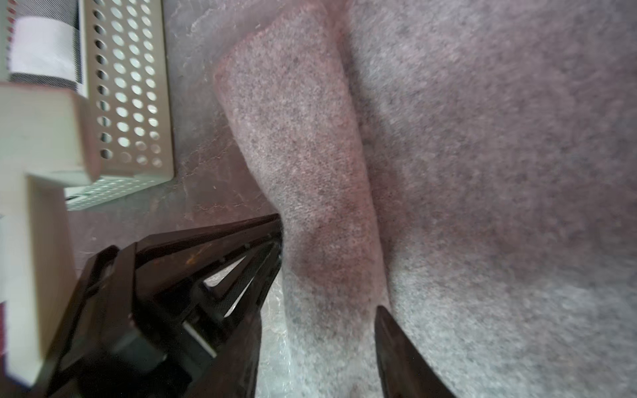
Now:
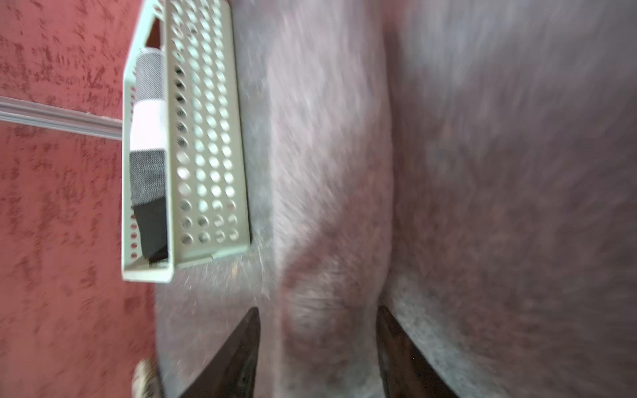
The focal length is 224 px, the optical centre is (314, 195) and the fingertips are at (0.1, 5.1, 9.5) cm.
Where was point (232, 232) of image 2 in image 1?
[156, 160]
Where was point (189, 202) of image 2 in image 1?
[108, 120]
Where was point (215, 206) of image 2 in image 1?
[137, 132]
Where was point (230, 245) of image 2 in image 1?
[153, 171]
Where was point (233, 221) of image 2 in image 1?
[156, 150]
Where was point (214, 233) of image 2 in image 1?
[136, 156]
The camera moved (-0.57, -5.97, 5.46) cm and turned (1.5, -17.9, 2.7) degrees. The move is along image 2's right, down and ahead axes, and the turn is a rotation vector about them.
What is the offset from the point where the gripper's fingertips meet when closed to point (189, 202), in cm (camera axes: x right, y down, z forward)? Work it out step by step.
Match in image 1: (108, 120)
Lens distortion: small, but non-square pixels can throw off triangulation
Depth by eye ≈ 21.3 cm
Right of the camera = (x − centre x) × depth / focal length = (189 − 314) × 21.3 / 224 = -11.9 cm
Down from the camera = (y − centre y) × depth / focal length = (202 − 195) × 21.3 / 224 = 0.7 cm
From the fingertips = (right, down, depth) − fingertips = (-11.9, 0.7, 21.3) − (0.1, 5.1, 9.5) = (-12.0, -4.4, 11.8) cm
Would closing now pinch that exact spot? no
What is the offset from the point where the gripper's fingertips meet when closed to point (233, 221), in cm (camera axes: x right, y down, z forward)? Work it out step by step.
Match in image 1: (156, 150)
Lens distortion: small, but non-square pixels can throw off triangulation
Depth by eye ≈ 24.3 cm
Right of the camera ≈ -8.9 cm
Down from the camera ≈ 2.6 cm
From the fingertips = (right, down, depth) − fingertips = (-8.9, 2.6, 24.3) − (0.1, 5.1, 9.5) = (-9.0, -2.5, 14.8) cm
Would closing now pinch that exact spot? no
